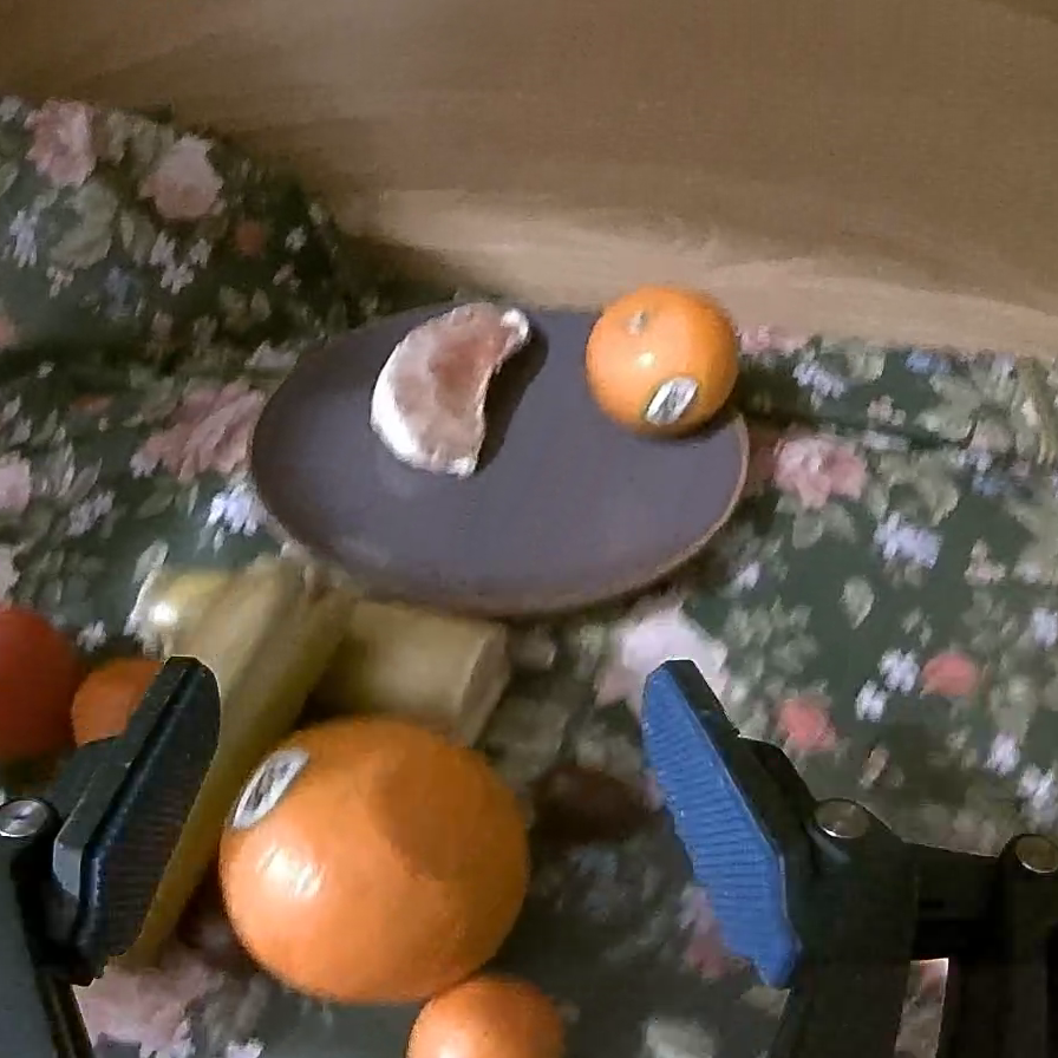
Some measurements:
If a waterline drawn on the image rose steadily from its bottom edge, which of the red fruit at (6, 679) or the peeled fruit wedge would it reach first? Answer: The red fruit.
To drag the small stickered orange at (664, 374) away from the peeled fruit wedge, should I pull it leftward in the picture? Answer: No.
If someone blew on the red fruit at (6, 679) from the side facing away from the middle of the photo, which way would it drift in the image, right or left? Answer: Right.
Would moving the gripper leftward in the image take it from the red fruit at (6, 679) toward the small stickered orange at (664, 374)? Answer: No.
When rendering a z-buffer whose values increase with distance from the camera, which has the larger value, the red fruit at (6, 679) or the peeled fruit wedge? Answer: The peeled fruit wedge.
